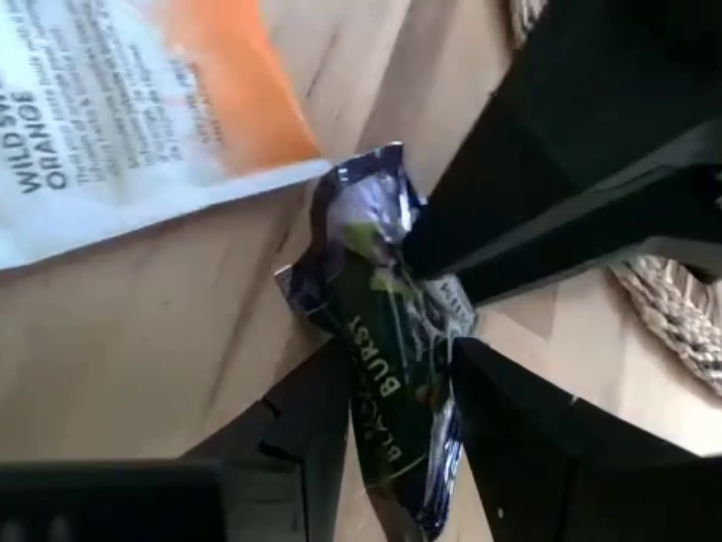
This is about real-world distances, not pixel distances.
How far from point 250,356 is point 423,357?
0.036m

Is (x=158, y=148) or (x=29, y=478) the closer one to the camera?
(x=29, y=478)

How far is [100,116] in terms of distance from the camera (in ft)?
0.310

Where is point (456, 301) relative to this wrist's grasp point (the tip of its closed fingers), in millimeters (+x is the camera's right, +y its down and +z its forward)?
(11, -11, 6)

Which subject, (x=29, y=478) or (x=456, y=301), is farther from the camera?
(x=456, y=301)

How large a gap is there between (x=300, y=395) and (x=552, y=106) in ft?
0.225

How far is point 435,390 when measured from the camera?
0.330ft

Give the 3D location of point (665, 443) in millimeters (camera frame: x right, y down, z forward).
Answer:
(39, 22, 62)

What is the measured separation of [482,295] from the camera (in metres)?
0.124

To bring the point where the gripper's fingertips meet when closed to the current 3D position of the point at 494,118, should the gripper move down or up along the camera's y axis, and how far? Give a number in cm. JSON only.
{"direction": "up", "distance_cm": 4.9}

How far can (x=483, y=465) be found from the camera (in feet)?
0.285

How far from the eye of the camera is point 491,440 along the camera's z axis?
0.083 m

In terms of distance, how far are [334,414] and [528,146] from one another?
6.0 centimetres

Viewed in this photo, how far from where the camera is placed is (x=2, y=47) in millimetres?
87

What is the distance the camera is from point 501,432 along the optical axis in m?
0.079

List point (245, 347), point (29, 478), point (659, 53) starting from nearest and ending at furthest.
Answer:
point (29, 478)
point (659, 53)
point (245, 347)

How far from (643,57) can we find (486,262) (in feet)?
0.188

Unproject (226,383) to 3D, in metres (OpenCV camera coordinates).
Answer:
(-0.028, 0.023, 0.100)

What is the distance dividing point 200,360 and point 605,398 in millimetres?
144

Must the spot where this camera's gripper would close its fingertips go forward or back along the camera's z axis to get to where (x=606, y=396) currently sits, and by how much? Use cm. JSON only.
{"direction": "forward", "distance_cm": 6.4}

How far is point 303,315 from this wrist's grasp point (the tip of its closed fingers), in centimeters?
2.6

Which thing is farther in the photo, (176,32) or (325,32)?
(325,32)

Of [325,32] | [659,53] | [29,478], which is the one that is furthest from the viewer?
[325,32]

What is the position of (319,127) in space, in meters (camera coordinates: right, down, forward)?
(-0.011, -0.037, 0.125)

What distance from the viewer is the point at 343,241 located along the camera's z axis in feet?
0.341

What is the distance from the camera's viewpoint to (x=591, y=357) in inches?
6.80

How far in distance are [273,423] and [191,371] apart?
0.037 m
